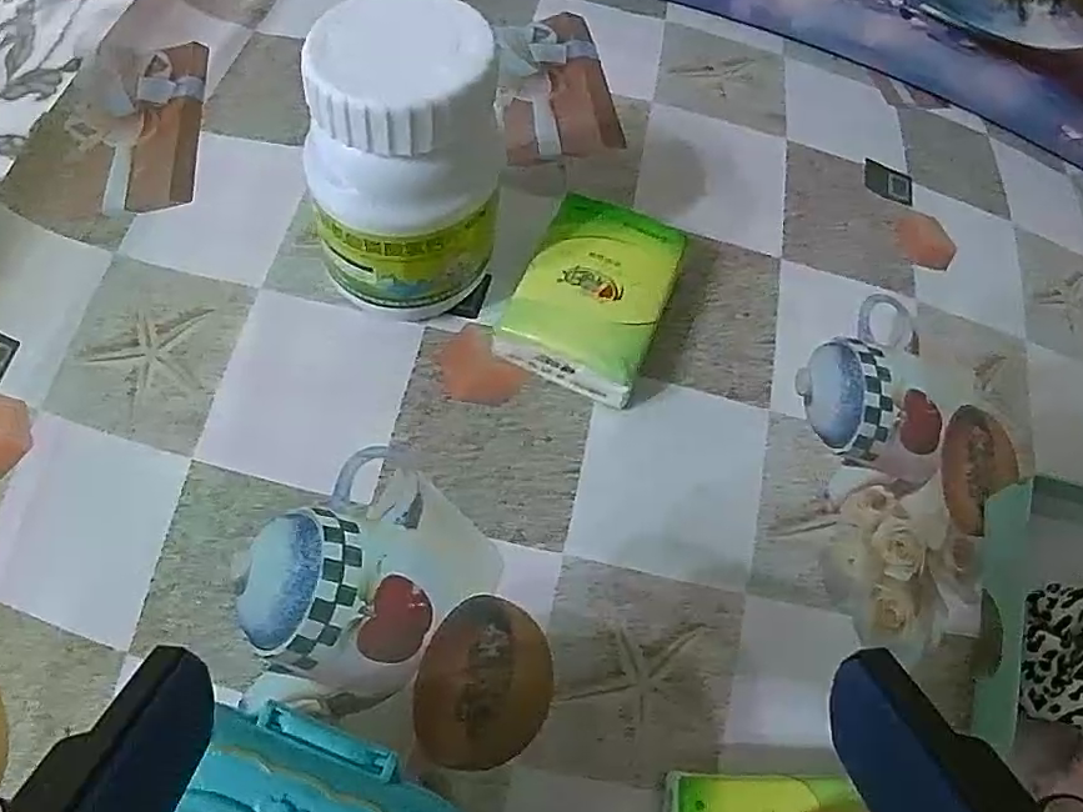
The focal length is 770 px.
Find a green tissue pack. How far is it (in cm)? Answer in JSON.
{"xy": [580, 322], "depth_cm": 24.0}
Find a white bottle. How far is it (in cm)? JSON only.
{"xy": [399, 69], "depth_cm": 17.0}
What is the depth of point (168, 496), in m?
0.229
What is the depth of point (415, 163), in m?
0.187
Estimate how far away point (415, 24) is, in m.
0.177
